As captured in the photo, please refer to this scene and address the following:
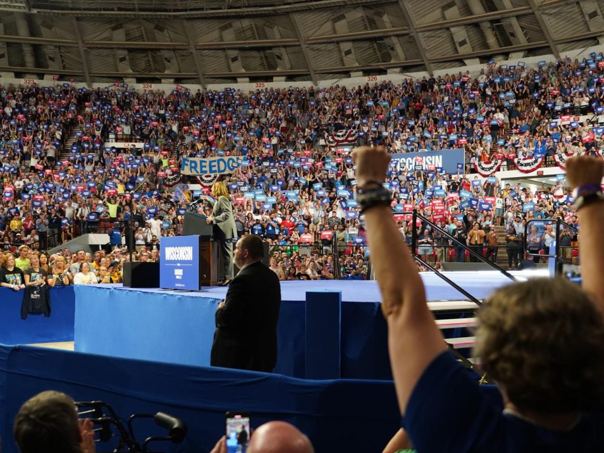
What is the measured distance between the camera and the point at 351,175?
2714 centimetres

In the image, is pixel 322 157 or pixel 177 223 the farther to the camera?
pixel 322 157

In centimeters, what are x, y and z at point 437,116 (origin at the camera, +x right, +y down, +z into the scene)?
(611, -495, 3012)

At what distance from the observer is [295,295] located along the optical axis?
7658 mm

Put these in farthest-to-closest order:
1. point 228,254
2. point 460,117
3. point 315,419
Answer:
point 460,117 > point 228,254 > point 315,419

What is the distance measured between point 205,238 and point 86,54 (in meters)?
30.4

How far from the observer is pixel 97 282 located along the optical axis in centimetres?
1339

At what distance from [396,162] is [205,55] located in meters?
14.6

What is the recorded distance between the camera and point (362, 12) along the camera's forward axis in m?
33.0

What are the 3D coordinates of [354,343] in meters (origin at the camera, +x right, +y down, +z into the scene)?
(0.49, 1.09, 6.21)

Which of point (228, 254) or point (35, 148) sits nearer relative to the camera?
point (228, 254)

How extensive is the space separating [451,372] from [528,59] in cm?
3218

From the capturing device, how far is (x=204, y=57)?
36309mm

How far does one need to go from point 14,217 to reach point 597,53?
24198 millimetres

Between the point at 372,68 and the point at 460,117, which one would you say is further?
the point at 372,68

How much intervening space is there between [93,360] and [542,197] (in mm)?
18524

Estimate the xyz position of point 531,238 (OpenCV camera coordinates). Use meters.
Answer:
(5.86, 0.32, 16.98)

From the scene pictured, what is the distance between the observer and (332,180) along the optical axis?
2709 centimetres

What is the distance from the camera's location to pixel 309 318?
20.1 ft

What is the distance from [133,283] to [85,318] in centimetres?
111

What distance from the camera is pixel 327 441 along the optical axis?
370 cm

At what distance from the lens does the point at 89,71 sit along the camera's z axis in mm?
36068

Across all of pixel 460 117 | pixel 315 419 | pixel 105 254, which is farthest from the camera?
pixel 460 117
